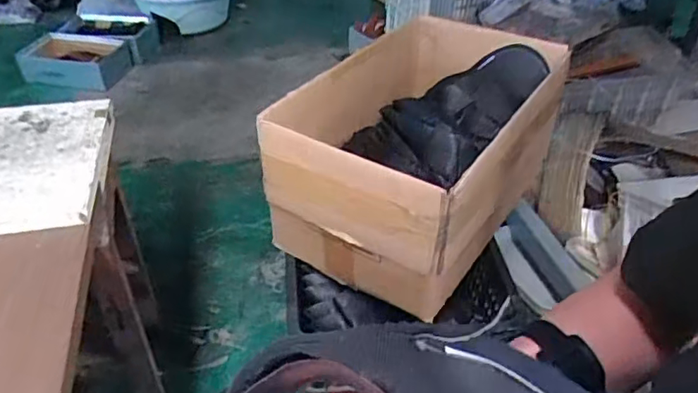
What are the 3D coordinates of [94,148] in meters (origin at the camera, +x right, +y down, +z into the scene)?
(-0.361, -0.068, 0.796)

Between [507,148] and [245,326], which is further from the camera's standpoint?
[245,326]

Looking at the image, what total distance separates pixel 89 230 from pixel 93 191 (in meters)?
0.058

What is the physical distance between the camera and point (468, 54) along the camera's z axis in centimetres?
109.9

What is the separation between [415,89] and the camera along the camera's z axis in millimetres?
1137

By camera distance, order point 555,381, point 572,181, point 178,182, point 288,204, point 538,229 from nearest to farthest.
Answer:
point 555,381
point 288,204
point 572,181
point 538,229
point 178,182

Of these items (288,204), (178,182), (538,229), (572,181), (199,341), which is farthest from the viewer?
(178,182)

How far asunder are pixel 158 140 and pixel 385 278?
1209mm

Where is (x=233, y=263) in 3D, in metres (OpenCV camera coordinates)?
(-0.275, 0.160, 1.326)

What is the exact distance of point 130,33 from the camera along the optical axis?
2.383m

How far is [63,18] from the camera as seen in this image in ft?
8.077

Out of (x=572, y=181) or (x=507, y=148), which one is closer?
(x=507, y=148)

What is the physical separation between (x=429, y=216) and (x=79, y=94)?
1.922 m

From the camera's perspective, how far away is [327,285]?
0.923m

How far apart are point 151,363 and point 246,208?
2.219ft

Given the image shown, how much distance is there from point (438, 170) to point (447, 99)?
0.319 meters

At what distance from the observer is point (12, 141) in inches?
31.96

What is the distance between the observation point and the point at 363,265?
82.7 centimetres

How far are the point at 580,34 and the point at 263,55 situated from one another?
58.91 inches

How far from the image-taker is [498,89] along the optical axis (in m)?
1.041

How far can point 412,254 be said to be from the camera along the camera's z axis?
0.735 meters

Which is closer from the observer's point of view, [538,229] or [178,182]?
[538,229]

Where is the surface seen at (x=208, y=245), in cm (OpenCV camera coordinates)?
(-34.7, 12.1, 138.0)
